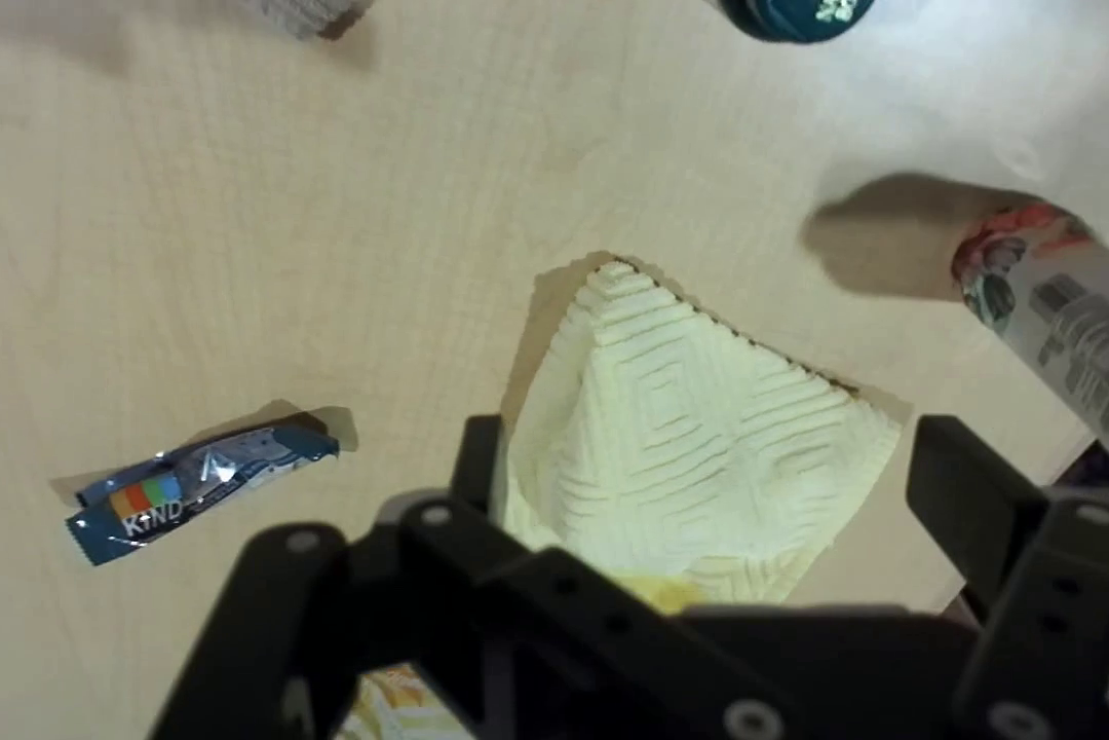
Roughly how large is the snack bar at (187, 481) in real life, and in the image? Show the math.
Real span ≈ 14.9 cm
Opposite edges: (74, 536), (317, 419)
Span in the image = sqrt((317 - 74)^2 + (536 - 419)^2) = 270 px
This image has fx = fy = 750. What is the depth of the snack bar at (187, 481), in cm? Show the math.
Depth = focal length * real span / span in the image = 750 * 14.9 / 270 = 41.4 cm
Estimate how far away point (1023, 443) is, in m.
0.500
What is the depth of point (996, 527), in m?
0.130
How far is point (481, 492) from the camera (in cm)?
12.5
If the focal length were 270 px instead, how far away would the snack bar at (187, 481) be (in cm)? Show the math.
Depth = focal length * real span / span in the image = 270 * 14.9 / 270 = 14.9 cm
